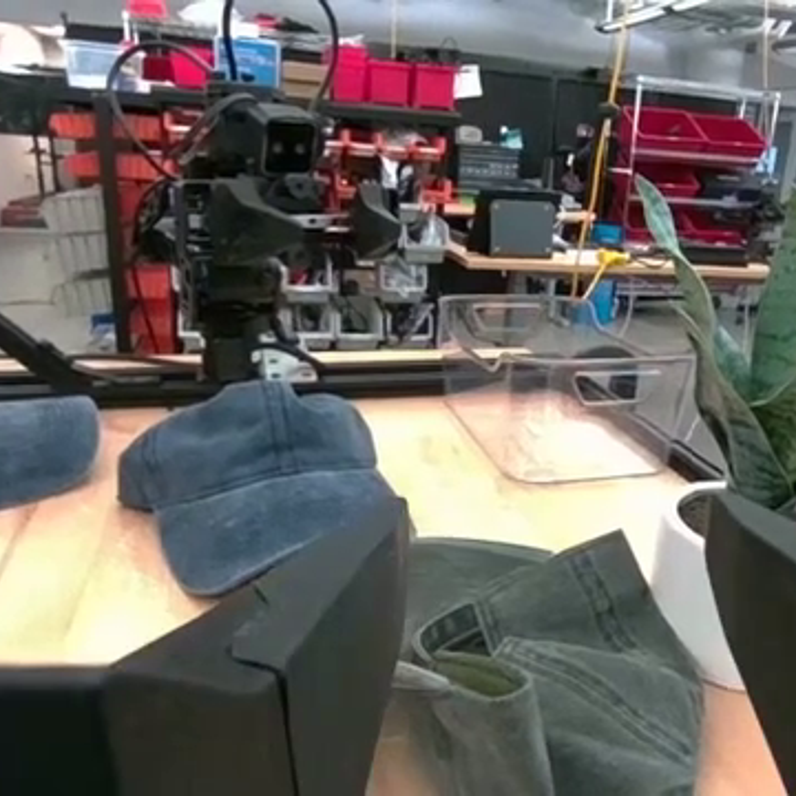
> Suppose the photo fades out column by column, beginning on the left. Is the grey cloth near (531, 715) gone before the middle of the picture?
no
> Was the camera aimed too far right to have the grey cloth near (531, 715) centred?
no
